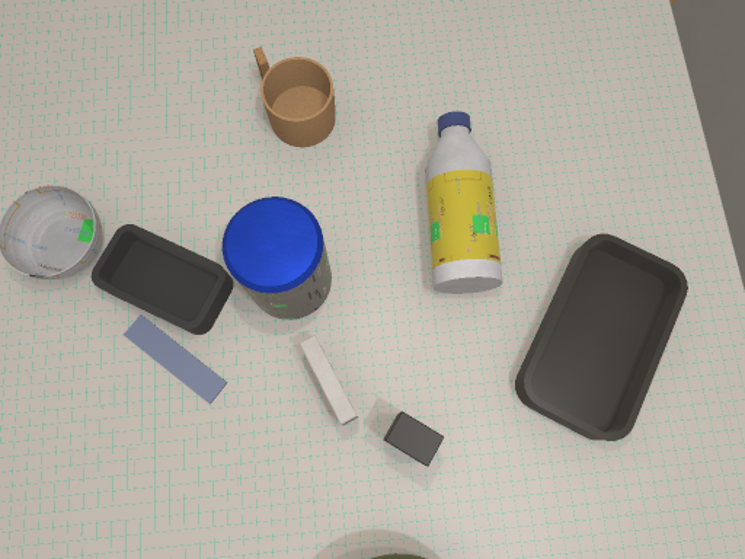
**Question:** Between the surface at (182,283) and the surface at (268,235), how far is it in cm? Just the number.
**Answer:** 14.0

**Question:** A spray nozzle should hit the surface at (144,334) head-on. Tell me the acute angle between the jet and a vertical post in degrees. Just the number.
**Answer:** 0

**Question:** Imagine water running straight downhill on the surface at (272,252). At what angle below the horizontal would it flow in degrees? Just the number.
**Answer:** 0

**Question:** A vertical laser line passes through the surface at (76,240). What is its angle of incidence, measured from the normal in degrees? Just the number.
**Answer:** 0

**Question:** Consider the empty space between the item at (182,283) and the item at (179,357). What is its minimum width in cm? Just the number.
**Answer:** 0.4

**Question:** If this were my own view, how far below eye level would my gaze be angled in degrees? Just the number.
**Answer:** 75

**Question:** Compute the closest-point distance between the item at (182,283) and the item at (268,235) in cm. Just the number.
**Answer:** 1.5

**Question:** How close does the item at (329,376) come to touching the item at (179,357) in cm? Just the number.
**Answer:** 7.2

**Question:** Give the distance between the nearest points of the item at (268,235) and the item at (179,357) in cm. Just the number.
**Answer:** 6.7

